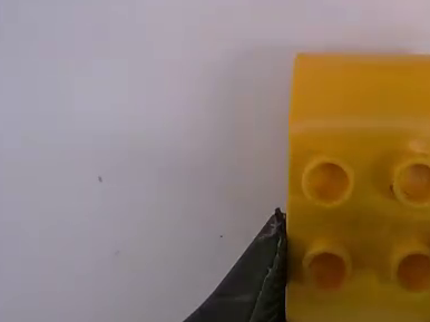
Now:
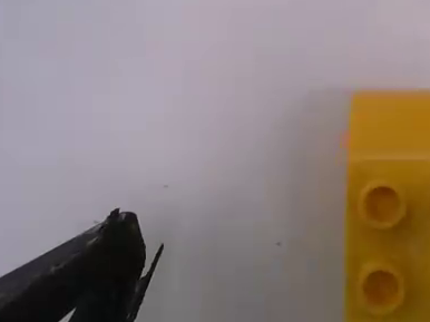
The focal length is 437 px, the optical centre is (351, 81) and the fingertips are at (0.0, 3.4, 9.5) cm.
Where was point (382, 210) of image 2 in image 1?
[328, 187]
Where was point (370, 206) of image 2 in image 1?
[314, 183]
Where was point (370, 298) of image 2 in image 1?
[315, 282]
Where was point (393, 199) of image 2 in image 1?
[340, 177]
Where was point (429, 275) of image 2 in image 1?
[378, 256]
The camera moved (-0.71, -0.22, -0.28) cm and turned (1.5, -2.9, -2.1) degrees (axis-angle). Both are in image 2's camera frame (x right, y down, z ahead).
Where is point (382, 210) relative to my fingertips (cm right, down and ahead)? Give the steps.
Same point in image 1: (328, 187)
Lens distortion: small
Corrected for the turn = (328, 187) rotated by (-1.5, 2.9, 2.1) degrees = (346, 198)
Parallax in x = 346 - 382 = -36 px
Pixels from centre = 346 - 351 = -5 px
Depth = (focal length × move right - pixels from centre × move ahead) / parallax = (437 × (-0.71) - (-5) × (-0.28)) / (-36) = (-310.27 - 1.4) / (-36) = -311.67 / (-36) = 8.7 cm
Right of the camera = (x - centre x) × depth / focal length = (382 - 351) × 8.7 / 437 = 0.6 cm
Down from the camera = (y - centre y) × depth / focal length = (210 - 81) × 8.7 / 437 = 2.6 cm
From the fingertips = (right, down, depth) - fingertips = (0.6, 2.6, 8.7) - (0.0, 3.4, 9.5) = (0.6, -0.8, -0.8) cm
Would closing now pinch that exact spot? maybe
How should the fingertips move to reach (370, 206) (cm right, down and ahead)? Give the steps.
Same point in image 1: (314, 183)
Lens distortion: small
Corrected for the turn = (314, 183) rotated by (-1.5, 2.9, 2.1) degrees = (332, 194)
Parallax in x = 332 - 370 = -38 px
Pixels from centre = 332 - 351 = -19 px
Depth = (focal length × move right - pixels from centre × move ahead) / parallax = (437 × (-0.71) - (-19) × (-0.28)) / (-38) = (-310.27 - 5.32) / (-38) = -315.59 / (-38) = 8.3 cm
Right of the camera = (x - centre x) × depth / focal length = (370 - 351) × 8.3 / 437 = 0.4 cm
Down from the camera = (y - centre y) × depth / focal length = (206 - 81) × 8.3 / 437 = 2.4 cm
From the fingertips = (right, down, depth) - fingertips = (0.4, 2.4, 8.3) - (0.0, 3.4, 9.5) = (0.4, -1.0, -1.2) cm
Would closing now pinch that exact spot? maybe
